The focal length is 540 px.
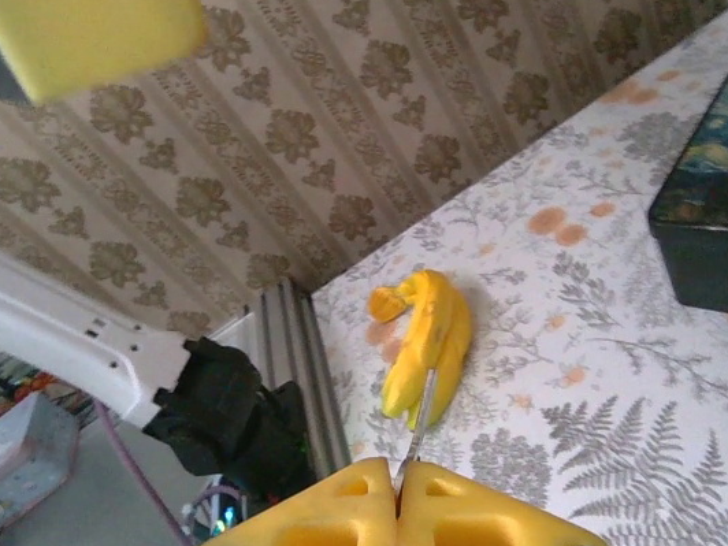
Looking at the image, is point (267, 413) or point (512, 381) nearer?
point (512, 381)

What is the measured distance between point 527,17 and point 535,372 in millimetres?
472

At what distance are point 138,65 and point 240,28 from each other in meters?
0.56

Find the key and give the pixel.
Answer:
(423, 416)

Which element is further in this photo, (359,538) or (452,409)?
(452,409)

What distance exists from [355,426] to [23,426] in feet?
1.60

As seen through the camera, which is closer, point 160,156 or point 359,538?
point 359,538

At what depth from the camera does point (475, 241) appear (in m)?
0.58

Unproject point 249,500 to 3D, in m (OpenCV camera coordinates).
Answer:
(-0.102, 0.204, 0.479)

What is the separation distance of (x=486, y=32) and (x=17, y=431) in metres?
0.79

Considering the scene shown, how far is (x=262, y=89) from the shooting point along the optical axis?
0.64m

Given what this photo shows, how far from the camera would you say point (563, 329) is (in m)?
0.43

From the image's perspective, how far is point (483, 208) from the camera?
61.3 cm

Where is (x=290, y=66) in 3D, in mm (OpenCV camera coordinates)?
(-85, -241, 634)

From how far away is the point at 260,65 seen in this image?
62.7cm

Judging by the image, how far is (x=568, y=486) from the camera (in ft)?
1.11

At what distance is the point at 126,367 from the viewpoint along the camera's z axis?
1.282 feet

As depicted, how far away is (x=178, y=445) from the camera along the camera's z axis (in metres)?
0.41
